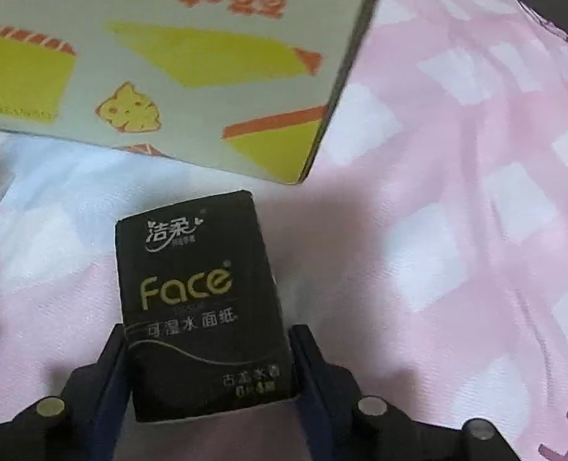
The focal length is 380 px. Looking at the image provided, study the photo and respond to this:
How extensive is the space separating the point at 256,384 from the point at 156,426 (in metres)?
0.043

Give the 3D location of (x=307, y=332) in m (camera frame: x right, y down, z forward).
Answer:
(0.008, 0.029, 0.109)

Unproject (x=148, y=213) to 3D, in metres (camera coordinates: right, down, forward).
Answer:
(-0.042, -0.005, 0.112)

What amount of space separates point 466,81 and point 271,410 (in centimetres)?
18.7

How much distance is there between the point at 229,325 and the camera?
0.325 ft

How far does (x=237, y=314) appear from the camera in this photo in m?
0.100

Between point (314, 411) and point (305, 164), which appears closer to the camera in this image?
point (314, 411)

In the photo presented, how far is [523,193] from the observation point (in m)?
0.162

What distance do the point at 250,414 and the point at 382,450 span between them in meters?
0.058

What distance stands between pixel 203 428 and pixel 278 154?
9.4 cm

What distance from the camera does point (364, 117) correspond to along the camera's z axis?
0.161 m

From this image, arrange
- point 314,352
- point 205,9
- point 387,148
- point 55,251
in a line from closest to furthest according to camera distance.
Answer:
point 205,9
point 314,352
point 55,251
point 387,148

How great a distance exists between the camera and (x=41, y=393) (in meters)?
0.103

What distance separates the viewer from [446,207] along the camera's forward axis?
151 mm

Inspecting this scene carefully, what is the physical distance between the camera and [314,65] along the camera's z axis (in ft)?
0.293

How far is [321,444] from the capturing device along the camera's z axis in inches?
3.03

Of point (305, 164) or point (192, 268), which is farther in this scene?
point (305, 164)

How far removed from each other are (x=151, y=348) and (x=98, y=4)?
9.2 cm

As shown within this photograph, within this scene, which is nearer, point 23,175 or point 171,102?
point 171,102

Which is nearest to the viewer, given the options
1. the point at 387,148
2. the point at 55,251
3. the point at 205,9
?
the point at 205,9

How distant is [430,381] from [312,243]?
0.068 meters

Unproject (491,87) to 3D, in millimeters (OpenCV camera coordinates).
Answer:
(122, -80, 185)

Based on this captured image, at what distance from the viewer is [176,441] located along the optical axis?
0.348 feet
